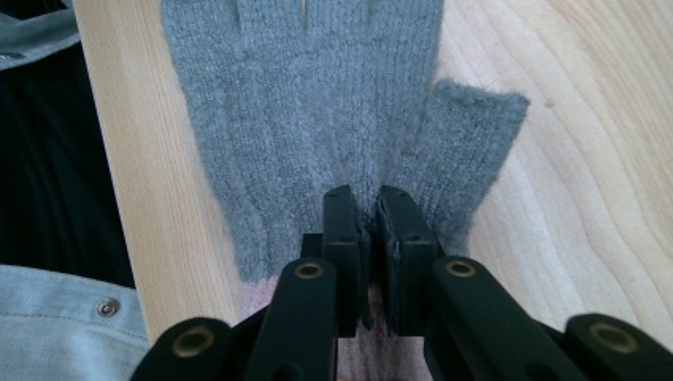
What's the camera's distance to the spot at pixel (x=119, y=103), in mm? 192 millimeters.
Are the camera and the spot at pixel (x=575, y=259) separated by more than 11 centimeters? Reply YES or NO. YES.
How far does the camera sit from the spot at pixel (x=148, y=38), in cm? 19.2 centimeters.
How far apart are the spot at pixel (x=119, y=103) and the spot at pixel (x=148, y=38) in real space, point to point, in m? 0.040 meters.
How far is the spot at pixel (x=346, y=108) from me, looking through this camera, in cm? 11.6 centimeters.
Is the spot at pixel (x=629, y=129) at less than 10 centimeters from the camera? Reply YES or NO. NO.
